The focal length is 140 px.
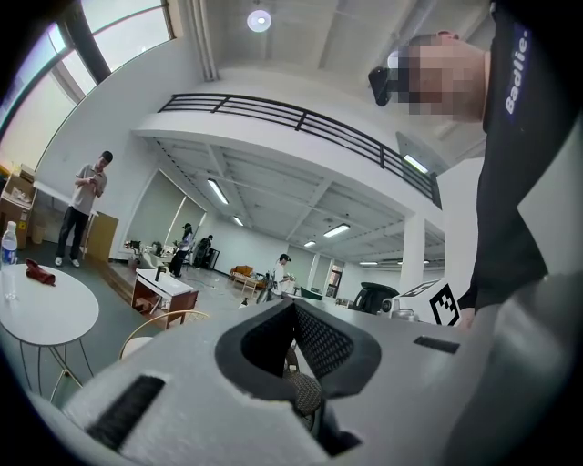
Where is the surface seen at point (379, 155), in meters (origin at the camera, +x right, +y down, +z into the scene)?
(1.565, -1.381, 2.013)

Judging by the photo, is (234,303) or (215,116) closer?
(215,116)

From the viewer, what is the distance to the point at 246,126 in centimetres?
154.3

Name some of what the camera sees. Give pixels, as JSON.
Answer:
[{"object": "clear plastic bottle", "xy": [7, 259]}, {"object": "gold chair", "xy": [170, 316]}]

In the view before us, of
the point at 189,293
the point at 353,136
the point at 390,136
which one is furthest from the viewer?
the point at 390,136

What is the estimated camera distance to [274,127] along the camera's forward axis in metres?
1.59

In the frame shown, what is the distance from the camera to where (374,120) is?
239.2 cm

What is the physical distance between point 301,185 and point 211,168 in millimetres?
2166

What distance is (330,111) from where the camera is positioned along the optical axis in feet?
7.17

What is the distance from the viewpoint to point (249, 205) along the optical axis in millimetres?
4372

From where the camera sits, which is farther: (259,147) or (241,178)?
(241,178)

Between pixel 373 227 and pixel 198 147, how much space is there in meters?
4.32

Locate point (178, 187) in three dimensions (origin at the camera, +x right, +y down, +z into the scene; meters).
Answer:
(-3.653, -1.460, 3.641)

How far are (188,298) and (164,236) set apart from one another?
383.1 cm

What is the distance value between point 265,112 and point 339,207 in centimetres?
231.3

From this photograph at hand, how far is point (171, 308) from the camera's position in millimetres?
1056

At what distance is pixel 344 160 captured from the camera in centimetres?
161.4

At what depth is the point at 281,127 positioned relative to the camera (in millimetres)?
1605
